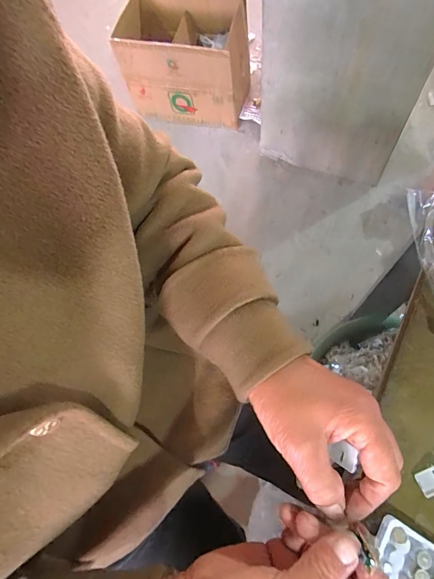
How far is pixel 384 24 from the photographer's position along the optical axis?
72.9 centimetres

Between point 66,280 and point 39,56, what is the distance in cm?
10.3

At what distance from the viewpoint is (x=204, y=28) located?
49.12 inches

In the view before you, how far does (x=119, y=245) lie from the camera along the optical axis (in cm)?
20.9

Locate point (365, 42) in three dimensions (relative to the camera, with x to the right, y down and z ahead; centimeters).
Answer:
(34.7, -56.3, 78.5)

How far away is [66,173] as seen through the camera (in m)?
0.184

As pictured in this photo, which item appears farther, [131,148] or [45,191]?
[131,148]

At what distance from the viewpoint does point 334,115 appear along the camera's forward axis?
1019 mm

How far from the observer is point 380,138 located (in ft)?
3.263

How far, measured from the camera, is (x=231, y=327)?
0.786 feet

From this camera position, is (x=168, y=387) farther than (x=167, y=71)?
No

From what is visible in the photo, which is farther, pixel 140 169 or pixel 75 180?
pixel 140 169

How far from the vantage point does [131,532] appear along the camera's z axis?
0.332m

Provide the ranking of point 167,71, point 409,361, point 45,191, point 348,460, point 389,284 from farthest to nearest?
point 167,71 > point 389,284 > point 409,361 > point 348,460 > point 45,191

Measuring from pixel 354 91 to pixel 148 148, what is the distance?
0.868m

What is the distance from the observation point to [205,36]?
48.65 inches

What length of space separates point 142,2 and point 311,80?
0.737m

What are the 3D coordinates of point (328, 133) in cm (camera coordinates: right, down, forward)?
(35.9, -48.9, 108.2)

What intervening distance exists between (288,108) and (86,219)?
1080 mm

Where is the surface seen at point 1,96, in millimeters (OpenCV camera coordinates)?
(-90, -82, 163)

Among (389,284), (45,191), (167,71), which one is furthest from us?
(167,71)

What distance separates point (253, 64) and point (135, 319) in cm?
153.2

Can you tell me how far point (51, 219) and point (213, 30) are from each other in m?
1.350
